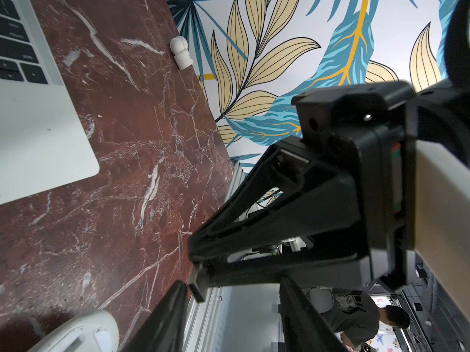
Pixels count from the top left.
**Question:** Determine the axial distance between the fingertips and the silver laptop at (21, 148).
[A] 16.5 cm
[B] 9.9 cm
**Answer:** [B]

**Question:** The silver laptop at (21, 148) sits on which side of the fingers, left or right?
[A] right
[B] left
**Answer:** [B]

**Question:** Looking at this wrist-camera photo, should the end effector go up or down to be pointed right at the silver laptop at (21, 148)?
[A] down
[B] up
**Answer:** [B]

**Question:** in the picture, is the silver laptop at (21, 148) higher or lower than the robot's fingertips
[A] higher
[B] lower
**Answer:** [A]

